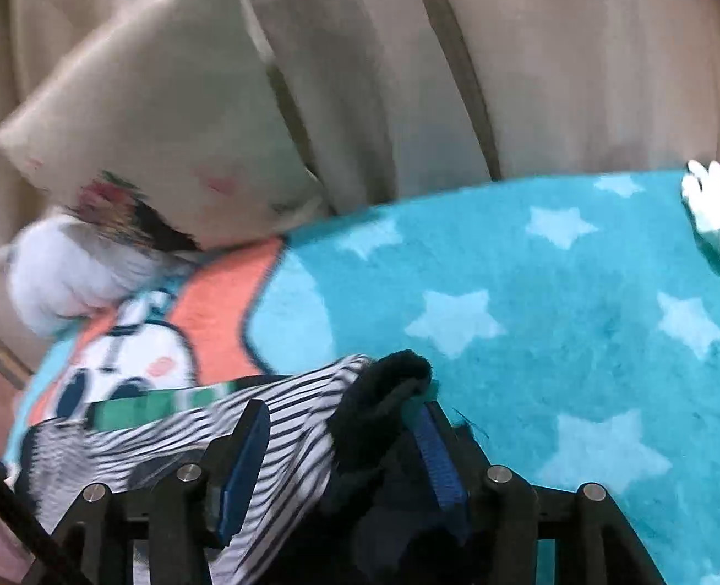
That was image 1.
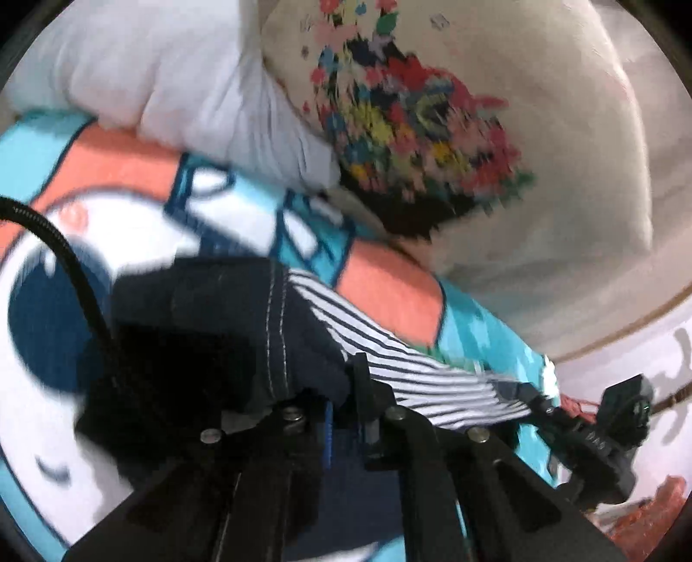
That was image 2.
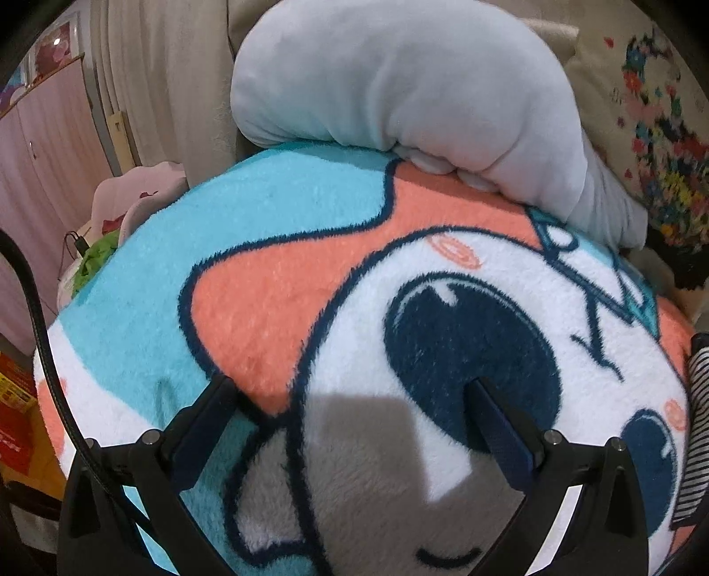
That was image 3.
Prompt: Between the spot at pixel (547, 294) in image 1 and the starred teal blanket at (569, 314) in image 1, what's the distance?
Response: ~20mm

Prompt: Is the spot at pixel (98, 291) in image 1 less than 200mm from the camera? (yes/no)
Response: no

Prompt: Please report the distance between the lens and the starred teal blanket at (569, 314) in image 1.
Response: Approximately 171mm.

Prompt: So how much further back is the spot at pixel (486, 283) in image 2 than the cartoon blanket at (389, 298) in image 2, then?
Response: That's about 107mm.

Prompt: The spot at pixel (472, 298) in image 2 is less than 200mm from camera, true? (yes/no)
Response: no

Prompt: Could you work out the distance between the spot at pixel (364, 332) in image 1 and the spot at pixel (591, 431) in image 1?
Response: 148mm or so.

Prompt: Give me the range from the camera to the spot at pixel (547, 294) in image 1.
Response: 186mm, roughly.

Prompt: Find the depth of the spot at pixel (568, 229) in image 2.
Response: 158mm from the camera.

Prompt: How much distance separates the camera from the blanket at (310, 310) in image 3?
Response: The blanket at (310, 310) in image 3 sits about 128mm away.

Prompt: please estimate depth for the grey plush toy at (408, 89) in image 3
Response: 143mm, roughly.

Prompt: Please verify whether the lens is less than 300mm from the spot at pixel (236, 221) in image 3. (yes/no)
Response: yes

